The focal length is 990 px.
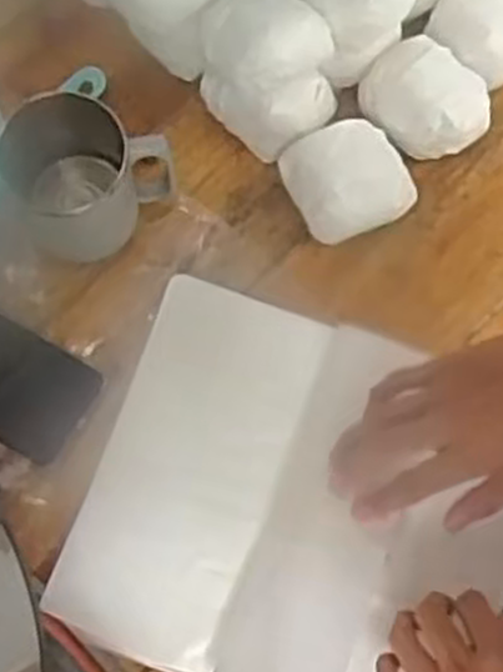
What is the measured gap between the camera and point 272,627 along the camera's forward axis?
64.5 centimetres

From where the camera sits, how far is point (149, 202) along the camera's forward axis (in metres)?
0.700

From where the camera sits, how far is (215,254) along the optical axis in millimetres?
697

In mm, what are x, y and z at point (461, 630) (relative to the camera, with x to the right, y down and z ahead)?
(126, 177, 600)

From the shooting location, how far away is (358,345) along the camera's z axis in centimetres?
68.7

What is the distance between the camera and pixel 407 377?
0.613 metres

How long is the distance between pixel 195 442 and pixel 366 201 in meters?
0.200

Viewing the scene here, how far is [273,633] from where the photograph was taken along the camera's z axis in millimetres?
643

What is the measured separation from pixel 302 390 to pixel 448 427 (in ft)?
0.413

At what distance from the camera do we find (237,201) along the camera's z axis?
719 mm

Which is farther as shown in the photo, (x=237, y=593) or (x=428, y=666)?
(x=237, y=593)

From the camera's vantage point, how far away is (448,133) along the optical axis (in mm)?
694

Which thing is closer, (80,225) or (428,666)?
(428,666)

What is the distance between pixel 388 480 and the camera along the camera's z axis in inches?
23.69

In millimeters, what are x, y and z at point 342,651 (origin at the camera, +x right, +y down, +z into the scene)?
(58, 201, 636)

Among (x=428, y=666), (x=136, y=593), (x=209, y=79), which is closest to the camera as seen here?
(x=428, y=666)

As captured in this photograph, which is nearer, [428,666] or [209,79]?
[428,666]

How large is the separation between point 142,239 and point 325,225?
128 millimetres

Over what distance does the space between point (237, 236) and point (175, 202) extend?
50 millimetres

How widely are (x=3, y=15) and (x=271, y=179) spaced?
0.821ft

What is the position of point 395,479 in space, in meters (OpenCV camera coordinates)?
(0.086, 0.086, 0.600)

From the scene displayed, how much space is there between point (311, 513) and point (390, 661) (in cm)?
10.8

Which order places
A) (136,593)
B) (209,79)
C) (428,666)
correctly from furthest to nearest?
(209,79) > (136,593) > (428,666)
